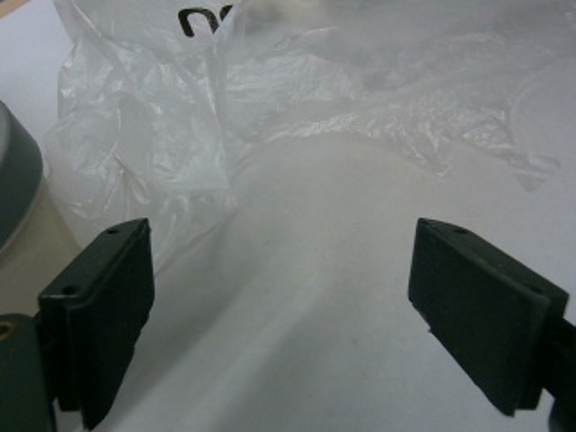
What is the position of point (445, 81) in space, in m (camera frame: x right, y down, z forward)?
(0.085, -0.073, 0.221)

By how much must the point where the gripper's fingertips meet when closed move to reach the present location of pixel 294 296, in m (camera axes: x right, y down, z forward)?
(0.003, 0.025, 0.047)

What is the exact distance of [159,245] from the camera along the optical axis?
0.181 meters

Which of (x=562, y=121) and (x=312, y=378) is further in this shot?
(x=562, y=121)

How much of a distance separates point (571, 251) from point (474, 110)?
3.27 inches

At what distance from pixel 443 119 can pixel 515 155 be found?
3.7cm

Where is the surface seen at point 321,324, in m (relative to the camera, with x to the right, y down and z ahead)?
(0.012, 0.042, 0.153)

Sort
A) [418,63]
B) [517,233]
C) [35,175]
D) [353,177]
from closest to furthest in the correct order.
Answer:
[35,175] < [517,233] < [353,177] < [418,63]

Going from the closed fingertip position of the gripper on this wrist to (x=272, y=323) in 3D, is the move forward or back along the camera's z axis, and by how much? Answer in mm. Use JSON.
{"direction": "forward", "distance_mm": 42}

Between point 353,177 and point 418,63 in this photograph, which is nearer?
point 353,177

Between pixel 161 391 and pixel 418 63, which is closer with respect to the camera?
pixel 161 391

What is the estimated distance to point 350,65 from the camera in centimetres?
23.6

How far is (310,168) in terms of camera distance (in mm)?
198

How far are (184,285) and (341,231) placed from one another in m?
0.073

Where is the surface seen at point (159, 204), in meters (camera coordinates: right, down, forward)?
(-0.066, -0.006, 0.194)

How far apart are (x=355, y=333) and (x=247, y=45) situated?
0.646 feet

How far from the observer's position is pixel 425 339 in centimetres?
14.7

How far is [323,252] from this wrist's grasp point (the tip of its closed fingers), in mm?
60

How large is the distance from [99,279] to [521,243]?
15.9 centimetres

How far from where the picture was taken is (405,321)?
152 mm

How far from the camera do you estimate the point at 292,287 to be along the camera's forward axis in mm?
163

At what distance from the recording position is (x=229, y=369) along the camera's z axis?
146 mm

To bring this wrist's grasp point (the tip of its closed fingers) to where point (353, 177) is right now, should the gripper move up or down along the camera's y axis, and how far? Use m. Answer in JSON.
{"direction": "up", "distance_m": 0.026}

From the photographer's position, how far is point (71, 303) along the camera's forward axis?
63 millimetres

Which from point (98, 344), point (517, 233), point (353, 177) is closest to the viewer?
point (98, 344)

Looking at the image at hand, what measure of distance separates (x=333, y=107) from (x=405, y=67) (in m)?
0.050

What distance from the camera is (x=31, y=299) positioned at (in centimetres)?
11.7
